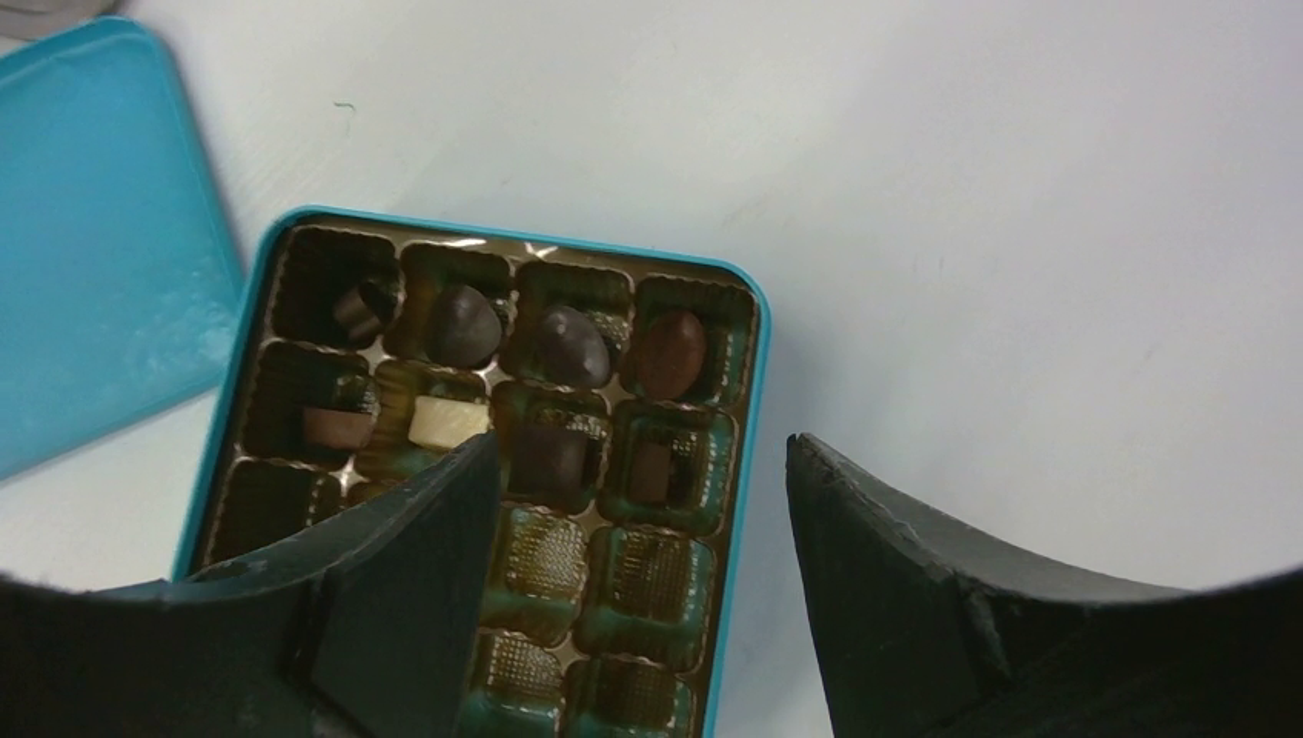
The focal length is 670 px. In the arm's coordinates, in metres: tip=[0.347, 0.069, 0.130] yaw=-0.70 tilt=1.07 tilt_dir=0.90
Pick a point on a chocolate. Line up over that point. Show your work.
Chocolate: pixel (463, 337)
Spot straight below the gripper: (657, 463)
Gap right in the image ≈ -0.071 m
Gap up in the image ≈ 0.046 m
Image right, in the arm's axes = (cos(yaw), sin(yaw)) = (cos(-0.70), sin(-0.70)) = (0.765, -0.644)
Image up, in the arm's axes = (-sin(yaw), cos(yaw)) = (0.644, 0.765)
Move = gap right × image right + gap up × image up = -0.071 × (0.765, -0.644) + 0.046 × (0.644, 0.765) = (-0.025, 0.081) m
Target = tip + move = (0.347, 0.069) + (-0.025, 0.081) = (0.322, 0.150) m
Distance to move = √((-0.025)² + 0.081²) = 0.085 m
Lined up to begin with (within 0.02 m)? 0.085 ≥ 0.02, so no
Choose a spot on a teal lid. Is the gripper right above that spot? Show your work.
Teal lid: pixel (120, 268)
Spot straight below the gripper: (657, 463)
Gap right in the image ≈ -0.242 m
Gap up in the image ≈ 0.087 m
Image right, in the arm's axes = (cos(yaw), sin(yaw)) = (cos(-0.70), sin(-0.70)) = (0.765, -0.644)
Image up, in the arm's axes = (-sin(yaw), cos(yaw)) = (0.644, 0.765)
Move = gap right × image right + gap up × image up = -0.242 × (0.765, -0.644) + 0.087 × (0.644, 0.765) = (-0.129, 0.222) m
Target = tip + move = (0.347, 0.069) + (-0.129, 0.222) = (0.218, 0.291) m
Distance to move = √((-0.129)² + 0.222²) = 0.257 m
Lined up (within 0.02 m)? 0.257 ≥ 0.02, so no
